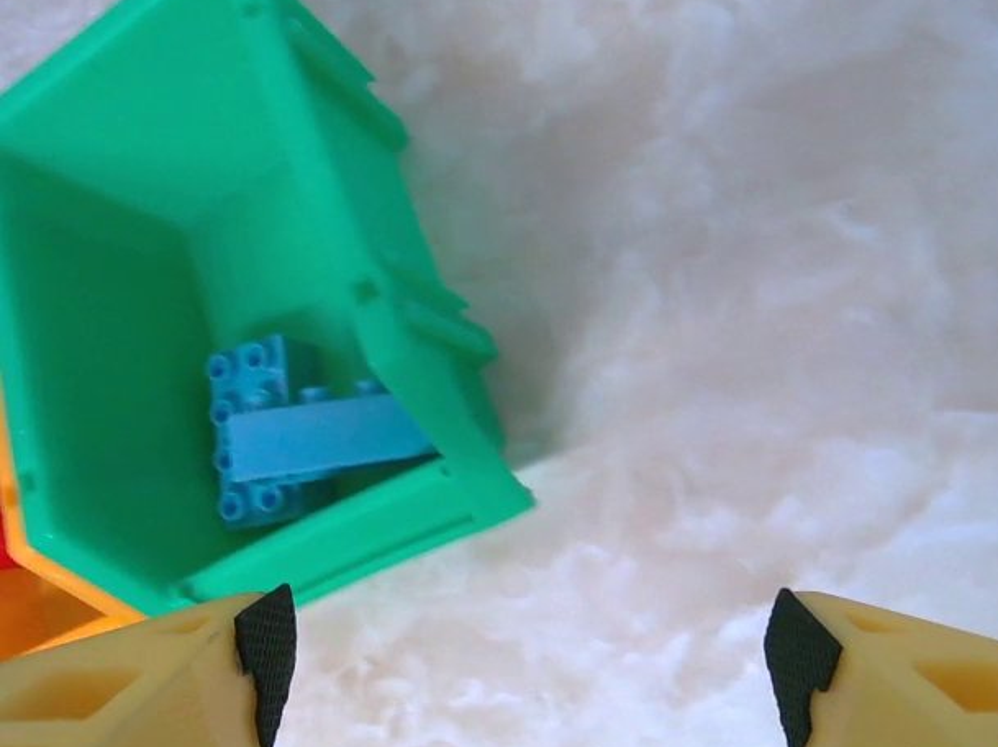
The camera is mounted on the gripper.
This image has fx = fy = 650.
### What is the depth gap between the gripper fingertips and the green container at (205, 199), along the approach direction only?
About 8.0in

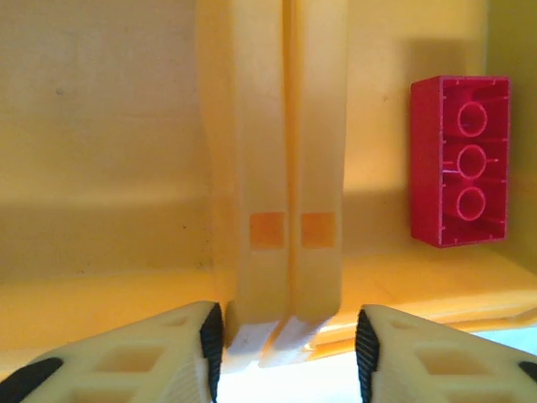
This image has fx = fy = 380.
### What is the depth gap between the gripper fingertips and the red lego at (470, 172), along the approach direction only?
About 2.6in

